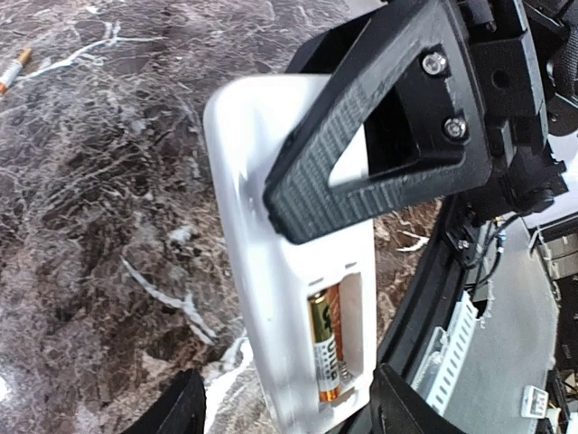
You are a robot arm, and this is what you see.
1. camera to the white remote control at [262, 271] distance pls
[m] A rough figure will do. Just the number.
0.08
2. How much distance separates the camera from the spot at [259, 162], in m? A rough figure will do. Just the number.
0.07
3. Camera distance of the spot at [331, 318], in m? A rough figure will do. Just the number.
0.10
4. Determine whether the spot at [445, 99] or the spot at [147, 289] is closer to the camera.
spot at [445, 99]
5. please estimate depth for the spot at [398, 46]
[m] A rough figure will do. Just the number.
0.07
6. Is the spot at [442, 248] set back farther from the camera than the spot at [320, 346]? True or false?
True
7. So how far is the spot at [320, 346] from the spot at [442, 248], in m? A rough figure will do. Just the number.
0.29
